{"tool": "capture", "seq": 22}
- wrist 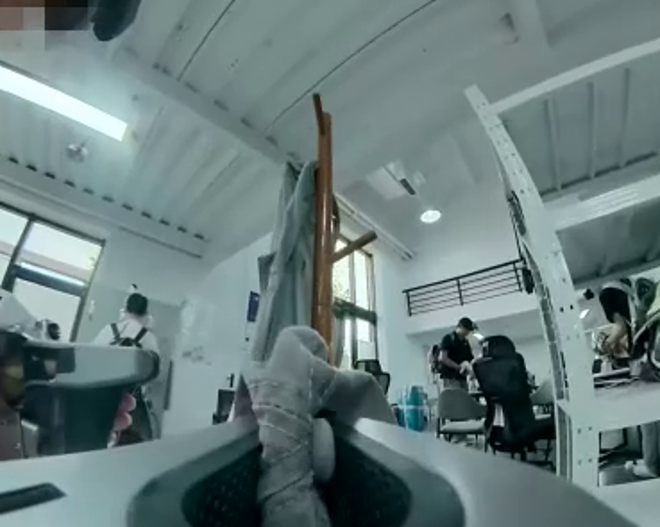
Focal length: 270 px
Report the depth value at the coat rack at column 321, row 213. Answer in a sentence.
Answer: The coat rack at column 321, row 213 lies at roughly 1.6 ft from the camera.
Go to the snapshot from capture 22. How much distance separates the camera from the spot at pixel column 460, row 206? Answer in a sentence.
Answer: The spot at pixel column 460, row 206 lies at roughly 19.4 ft from the camera.
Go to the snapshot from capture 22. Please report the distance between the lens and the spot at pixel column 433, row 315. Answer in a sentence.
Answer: The spot at pixel column 433, row 315 is at a depth of 20.4 ft.
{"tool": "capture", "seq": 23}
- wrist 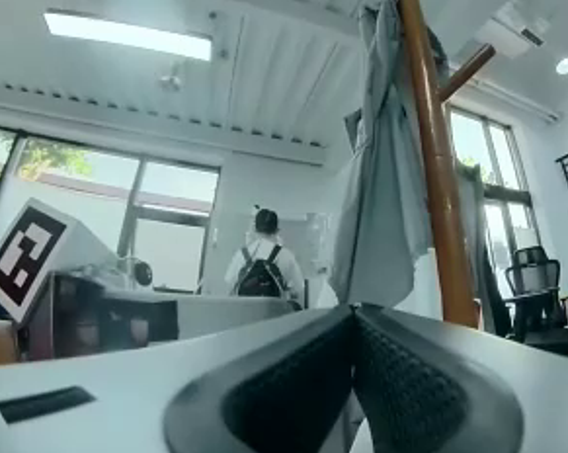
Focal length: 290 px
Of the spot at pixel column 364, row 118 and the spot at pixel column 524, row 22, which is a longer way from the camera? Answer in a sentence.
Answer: Checking the spot at pixel column 364, row 118 against the spot at pixel column 524, row 22, the farther from the camera turns out to be the spot at pixel column 524, row 22.
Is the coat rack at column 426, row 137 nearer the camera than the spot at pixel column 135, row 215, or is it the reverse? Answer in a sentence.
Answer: From the camera's viewpoint, the closer of the coat rack at column 426, row 137 and the spot at pixel column 135, row 215 is the coat rack at column 426, row 137.
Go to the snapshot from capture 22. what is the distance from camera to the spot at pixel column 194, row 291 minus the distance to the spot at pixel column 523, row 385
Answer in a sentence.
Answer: The distance from the camera to the spot at pixel column 194, row 291 exceeds that to the spot at pixel column 523, row 385 by 4.8 ft.
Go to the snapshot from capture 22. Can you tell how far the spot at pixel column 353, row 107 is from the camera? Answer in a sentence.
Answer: From the lens, the spot at pixel column 353, row 107 is about 5.8 ft away.
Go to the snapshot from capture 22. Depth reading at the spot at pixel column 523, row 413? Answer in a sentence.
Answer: Judging by eye, the spot at pixel column 523, row 413 is 5.1 ft from the camera.
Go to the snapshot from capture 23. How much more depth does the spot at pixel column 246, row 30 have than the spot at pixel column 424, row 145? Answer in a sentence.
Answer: The difference in camera distance, the spot at pixel column 246, row 30 minus the spot at pixel column 424, row 145, is 5.2 ft.
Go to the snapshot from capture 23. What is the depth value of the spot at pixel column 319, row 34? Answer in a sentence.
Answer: The spot at pixel column 319, row 34 has a depth from the camera of 5.4 ft.
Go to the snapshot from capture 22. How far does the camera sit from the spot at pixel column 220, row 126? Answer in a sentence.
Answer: The depth of the spot at pixel column 220, row 126 is 5.5 ft.
